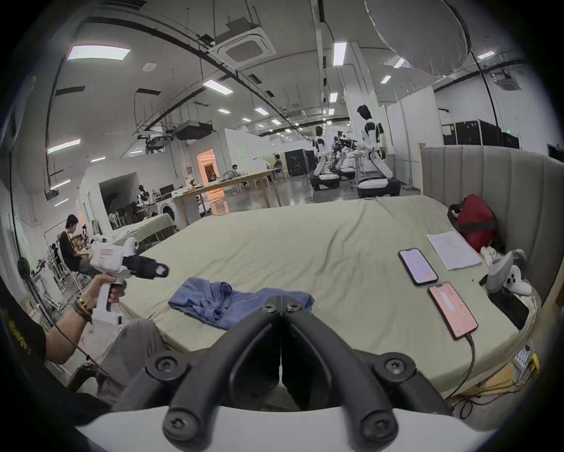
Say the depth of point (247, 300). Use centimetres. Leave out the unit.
40.4
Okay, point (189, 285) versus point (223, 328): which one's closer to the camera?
point (223, 328)
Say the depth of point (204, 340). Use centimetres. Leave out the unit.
30.2
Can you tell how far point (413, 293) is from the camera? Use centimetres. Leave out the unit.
30.4
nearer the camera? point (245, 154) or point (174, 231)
point (174, 231)
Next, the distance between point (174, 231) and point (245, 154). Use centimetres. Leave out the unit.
681.3
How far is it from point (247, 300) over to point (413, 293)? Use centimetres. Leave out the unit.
42.5
